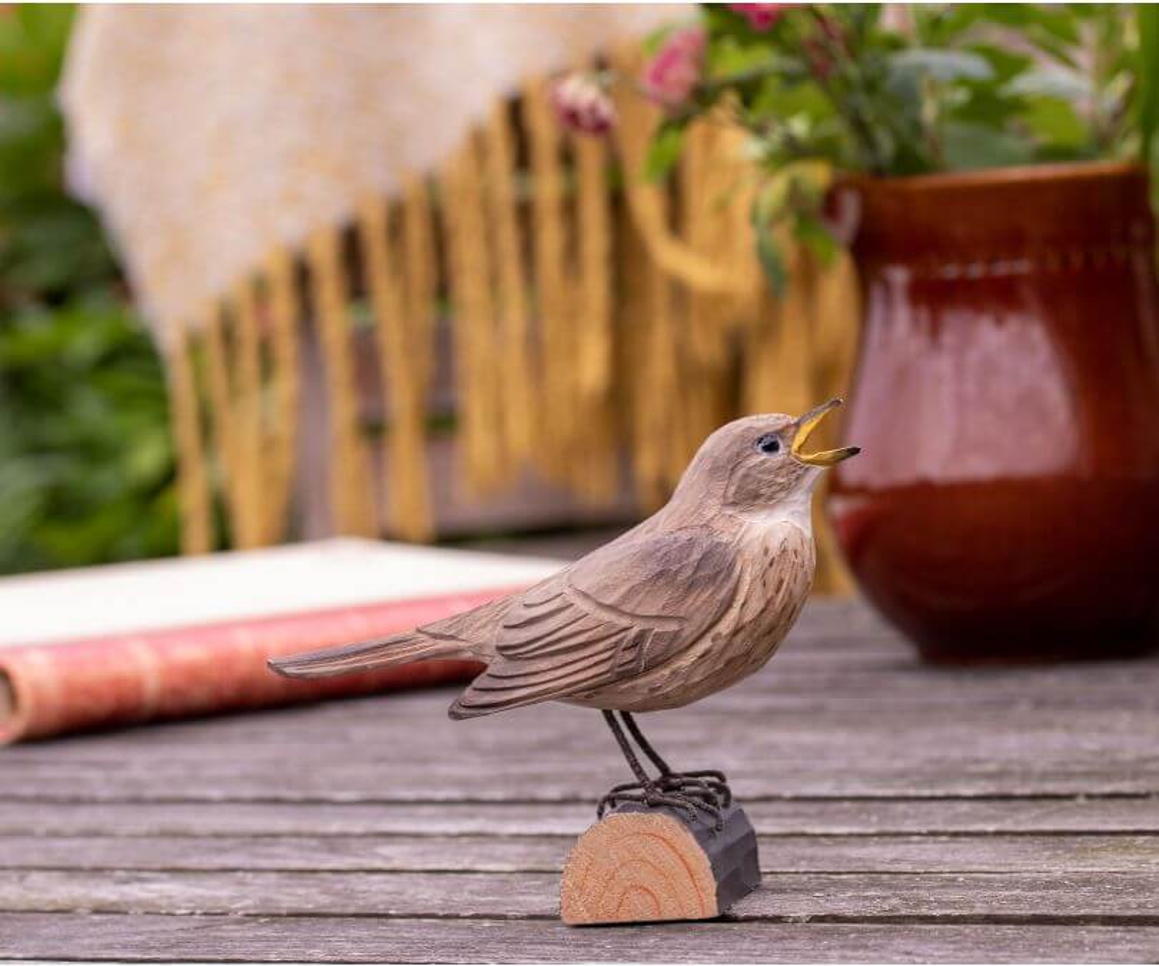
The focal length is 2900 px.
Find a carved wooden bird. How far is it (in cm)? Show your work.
Pixel: (644, 606)
Endpoints: (288, 674), (854, 451)
Size in pixels = sqrt((854 - 288)^2 + (674 - 451)^2) = 608 px
Real size: about 16.1 cm
Depth = focal length * real size / size in pixels = 2900 * 16.1 / 608 = 76.8 cm
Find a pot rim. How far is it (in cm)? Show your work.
Pixel: (998, 175)
Endpoints: (840, 181), (1143, 166)
Size in pixels = sqrt((1143 - 840)^2 + (181 - 166)^2) = 303 px
Real size: about 12.0 cm
Depth = focal length * real size / size in pixels = 2900 * 12.0 / 303 = 114.9 cm
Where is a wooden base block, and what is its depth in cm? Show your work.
Pixel: (658, 867)
Endpoints: (560, 883), (756, 852)
Size in pixels = sqrt((756 - 560)^2 + (883 - 852)^2) = 198 px
Real size: about 5.2 cm
Depth = focal length * real size / size in pixels = 2900 * 5.2 / 198 = 76.2 cm
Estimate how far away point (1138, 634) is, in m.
1.16
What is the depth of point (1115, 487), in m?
1.12
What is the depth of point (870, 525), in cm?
115.9
